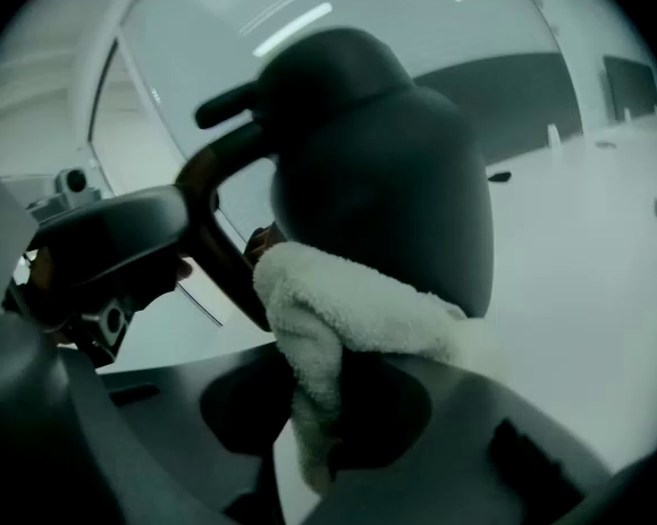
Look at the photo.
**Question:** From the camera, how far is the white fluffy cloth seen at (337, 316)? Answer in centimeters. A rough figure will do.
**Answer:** 7 centimeters.

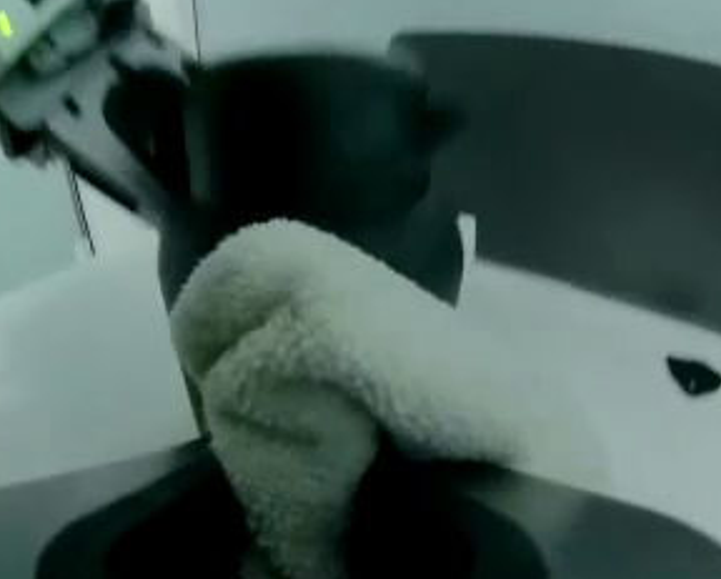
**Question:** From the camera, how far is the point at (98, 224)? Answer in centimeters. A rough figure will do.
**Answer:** 112 centimeters.

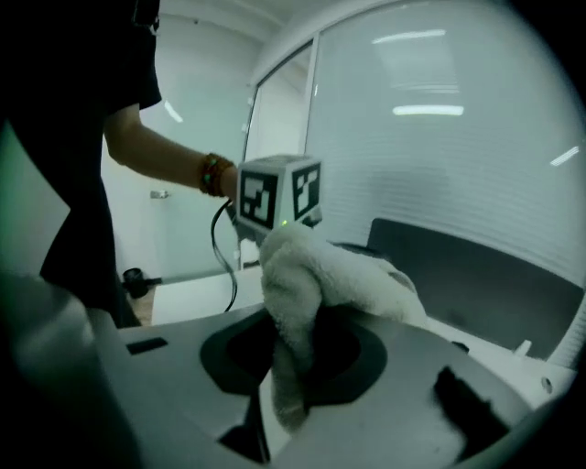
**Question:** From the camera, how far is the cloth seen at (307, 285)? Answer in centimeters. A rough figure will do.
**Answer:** 8 centimeters.

